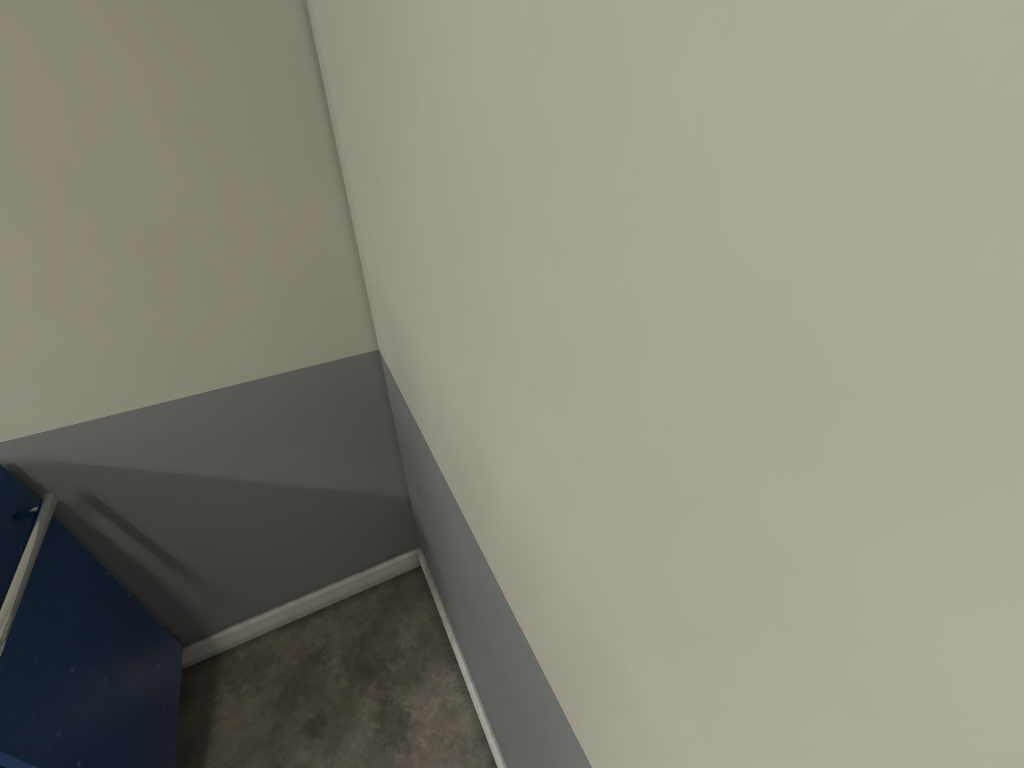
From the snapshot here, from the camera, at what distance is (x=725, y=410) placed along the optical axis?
18.8cm

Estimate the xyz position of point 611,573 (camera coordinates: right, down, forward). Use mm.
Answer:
(72, 137, 326)

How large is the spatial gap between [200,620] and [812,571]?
5.887ft

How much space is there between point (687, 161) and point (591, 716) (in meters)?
0.508

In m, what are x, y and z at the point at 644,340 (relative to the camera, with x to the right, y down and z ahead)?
(0.066, -0.022, 0.222)

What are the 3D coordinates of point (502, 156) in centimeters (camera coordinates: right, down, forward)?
(-0.6, -15.2, 30.0)

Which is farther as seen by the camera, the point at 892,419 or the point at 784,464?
the point at 784,464

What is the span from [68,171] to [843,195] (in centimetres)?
107.8

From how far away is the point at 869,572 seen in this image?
5.97 inches

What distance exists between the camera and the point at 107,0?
668 millimetres

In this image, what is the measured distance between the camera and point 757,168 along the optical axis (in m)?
0.148

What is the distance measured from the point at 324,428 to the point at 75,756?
77.9 centimetres

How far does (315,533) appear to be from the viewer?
144.4 centimetres

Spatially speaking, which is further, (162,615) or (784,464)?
(162,615)

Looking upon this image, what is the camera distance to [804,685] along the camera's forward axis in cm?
19.1

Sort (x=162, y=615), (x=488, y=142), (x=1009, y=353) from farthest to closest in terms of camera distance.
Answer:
(x=162, y=615) → (x=488, y=142) → (x=1009, y=353)

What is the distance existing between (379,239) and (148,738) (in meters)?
1.353

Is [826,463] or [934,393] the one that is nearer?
[934,393]

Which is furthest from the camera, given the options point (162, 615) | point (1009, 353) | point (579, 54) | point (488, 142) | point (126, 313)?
point (162, 615)

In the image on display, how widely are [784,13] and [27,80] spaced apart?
103.4 cm

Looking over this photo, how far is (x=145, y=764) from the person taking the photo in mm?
1069

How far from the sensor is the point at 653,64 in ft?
0.568

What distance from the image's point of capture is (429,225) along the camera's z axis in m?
0.489
